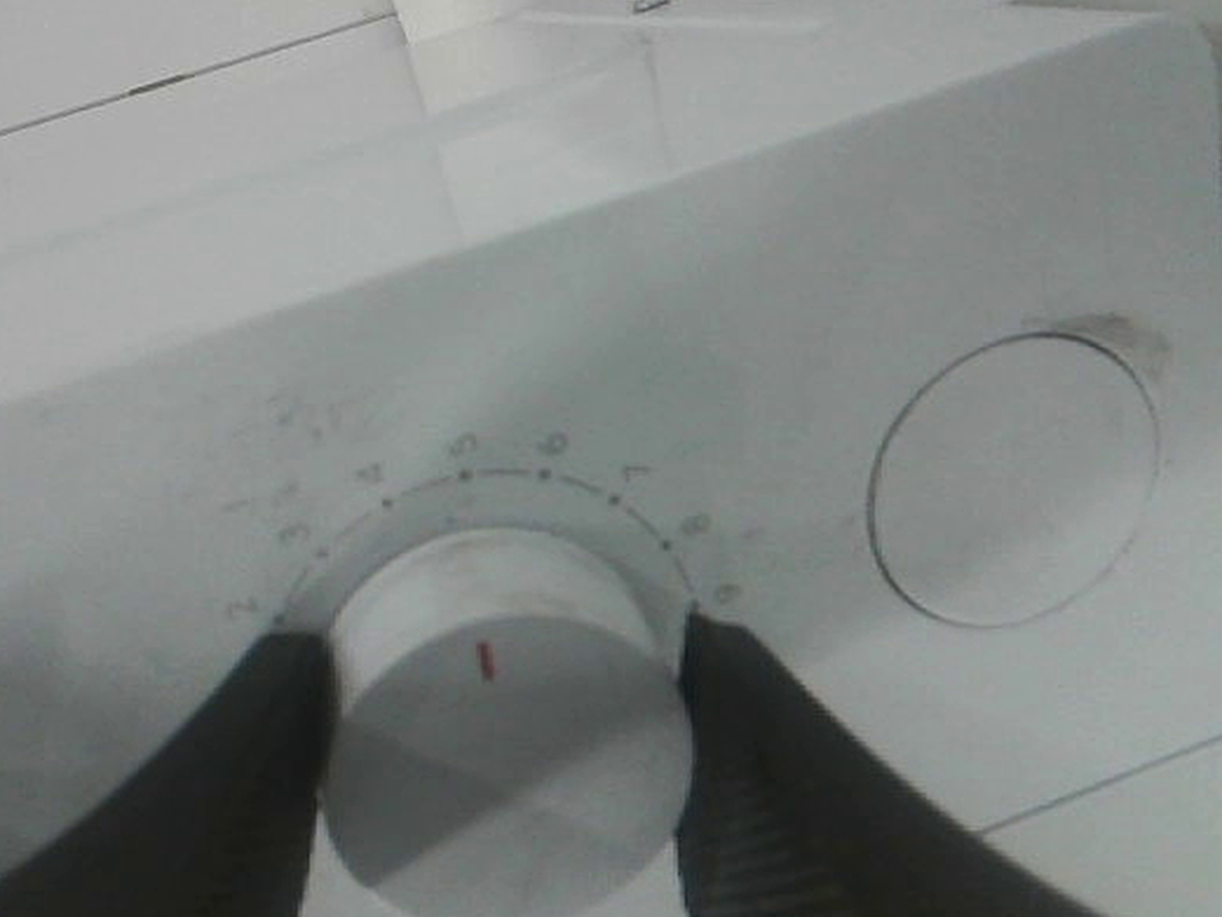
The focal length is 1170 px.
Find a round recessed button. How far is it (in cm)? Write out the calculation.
Position in the image: (1016, 486)
Opposite edges: (913, 605), (1115, 353)
Apparent span = sqrt((1115 - 913)^2 + (605 - 353)^2) = 323 px
Real span ≈ 3.5 cm
Distance from the camera = focal length * real span / apparent span = 1170 * 3.5 / 323 = 12.7 cm
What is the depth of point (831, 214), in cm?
11.9
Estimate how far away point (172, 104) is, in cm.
86.2
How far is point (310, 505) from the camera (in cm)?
11.8
